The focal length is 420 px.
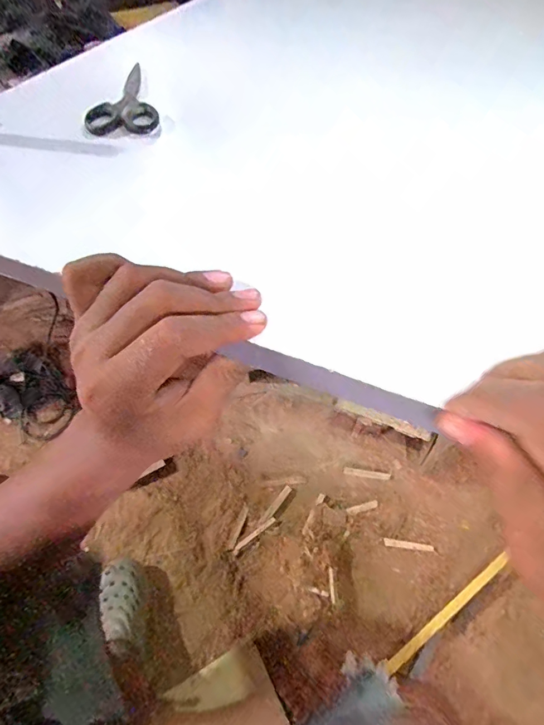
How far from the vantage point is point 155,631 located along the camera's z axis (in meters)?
0.748

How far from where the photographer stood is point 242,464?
1.006 metres

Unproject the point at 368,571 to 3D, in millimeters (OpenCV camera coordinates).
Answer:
(195, 422, 854)

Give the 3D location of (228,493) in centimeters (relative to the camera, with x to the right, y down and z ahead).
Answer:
(-9.9, 30.2, 97.3)

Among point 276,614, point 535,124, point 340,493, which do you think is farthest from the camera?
point 535,124

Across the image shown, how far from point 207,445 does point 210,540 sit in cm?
21.6

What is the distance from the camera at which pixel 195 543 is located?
898 mm

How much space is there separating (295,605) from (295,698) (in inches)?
5.49

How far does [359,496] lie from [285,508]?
170 mm

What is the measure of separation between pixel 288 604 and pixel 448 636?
0.301 metres

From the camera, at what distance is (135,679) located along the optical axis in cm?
70.4

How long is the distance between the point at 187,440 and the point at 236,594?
0.711 metres

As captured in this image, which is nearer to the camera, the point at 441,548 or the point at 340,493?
the point at 441,548

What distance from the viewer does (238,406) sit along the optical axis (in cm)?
108.7

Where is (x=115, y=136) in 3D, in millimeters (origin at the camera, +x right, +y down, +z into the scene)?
(-131, -189, 354)

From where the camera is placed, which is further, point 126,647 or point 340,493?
point 340,493

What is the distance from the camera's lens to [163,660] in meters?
0.732

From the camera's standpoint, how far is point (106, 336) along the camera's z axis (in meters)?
0.211

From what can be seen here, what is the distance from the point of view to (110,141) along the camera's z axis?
35.3 cm

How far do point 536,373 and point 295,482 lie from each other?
2.844ft

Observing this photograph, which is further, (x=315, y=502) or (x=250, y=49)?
(x=315, y=502)

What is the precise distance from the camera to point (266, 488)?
0.975m

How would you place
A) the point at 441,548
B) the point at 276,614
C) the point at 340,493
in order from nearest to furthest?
the point at 276,614, the point at 441,548, the point at 340,493
